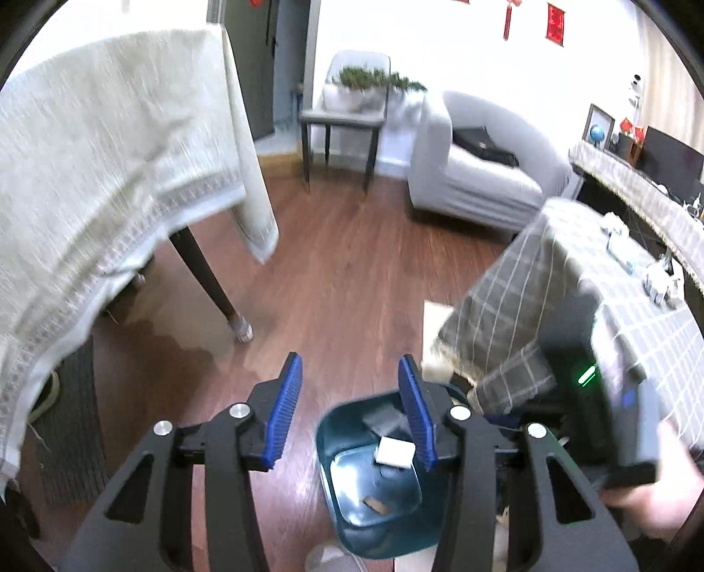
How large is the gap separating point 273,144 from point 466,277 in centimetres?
197.4

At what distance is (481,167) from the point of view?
947 mm

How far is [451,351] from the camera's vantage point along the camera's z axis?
454 millimetres

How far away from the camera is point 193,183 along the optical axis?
11.65 inches

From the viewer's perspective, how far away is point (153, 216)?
0.26 m

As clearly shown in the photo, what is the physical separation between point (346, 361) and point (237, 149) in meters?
0.56

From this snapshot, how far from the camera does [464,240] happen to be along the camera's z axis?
3.862 feet

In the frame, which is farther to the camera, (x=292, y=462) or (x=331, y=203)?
(x=331, y=203)

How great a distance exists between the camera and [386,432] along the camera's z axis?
1.716 feet

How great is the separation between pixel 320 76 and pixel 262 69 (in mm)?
1103

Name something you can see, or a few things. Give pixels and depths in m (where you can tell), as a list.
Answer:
- bin (328, 445)
- small white block (395, 452): 0.491 m
- brown scrap (376, 506): 0.423 m

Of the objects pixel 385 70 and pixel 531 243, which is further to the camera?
pixel 385 70

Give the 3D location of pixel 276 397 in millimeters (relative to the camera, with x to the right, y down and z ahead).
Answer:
(-26, 38, 89)

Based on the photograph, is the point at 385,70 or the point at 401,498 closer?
the point at 401,498

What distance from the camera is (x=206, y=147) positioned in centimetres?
28.7

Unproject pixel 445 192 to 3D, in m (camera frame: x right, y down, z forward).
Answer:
(0.402, -0.417, 1.043)

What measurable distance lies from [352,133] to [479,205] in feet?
3.16

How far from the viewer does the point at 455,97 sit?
1098 millimetres
